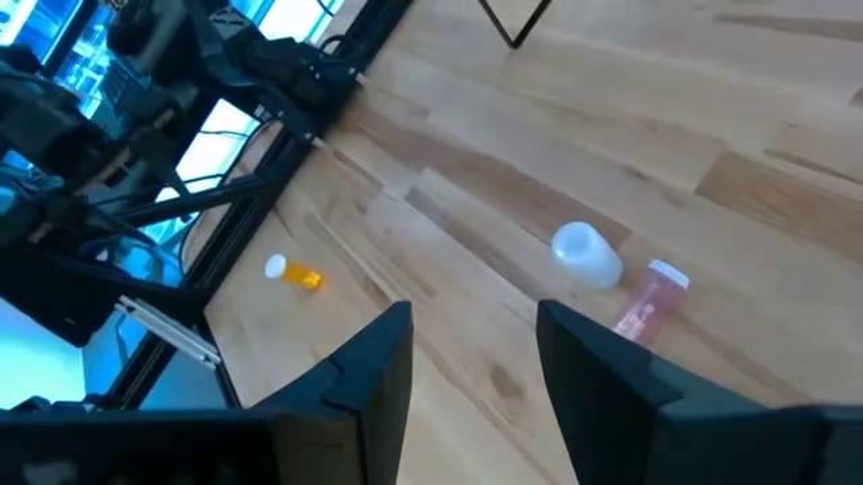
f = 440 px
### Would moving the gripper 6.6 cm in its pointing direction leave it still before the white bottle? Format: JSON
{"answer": true}

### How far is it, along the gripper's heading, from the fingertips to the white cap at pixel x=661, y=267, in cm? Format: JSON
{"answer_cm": 16.7}

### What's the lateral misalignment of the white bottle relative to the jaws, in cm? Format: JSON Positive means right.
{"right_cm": 8.3}

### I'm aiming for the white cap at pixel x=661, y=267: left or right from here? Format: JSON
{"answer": "right"}

